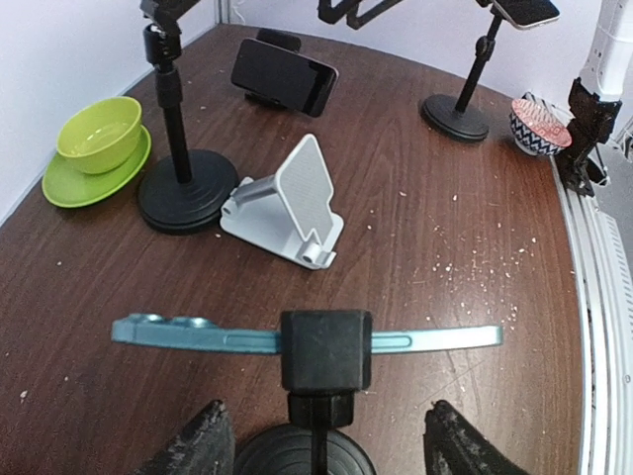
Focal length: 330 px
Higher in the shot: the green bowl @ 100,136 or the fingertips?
The green bowl @ 100,136 is higher in the shot.
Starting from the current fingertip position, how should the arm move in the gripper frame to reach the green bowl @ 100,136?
The move is 0.294m to the left, 0.075m up and 0.306m forward.
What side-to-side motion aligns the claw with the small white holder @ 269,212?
0.059m to the left, more or less.
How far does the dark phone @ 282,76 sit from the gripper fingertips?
About 0.409m from the dark phone @ 282,76.
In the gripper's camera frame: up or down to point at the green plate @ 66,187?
The gripper should go up.
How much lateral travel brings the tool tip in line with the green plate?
Roughly 0.311m to the left for the green plate.
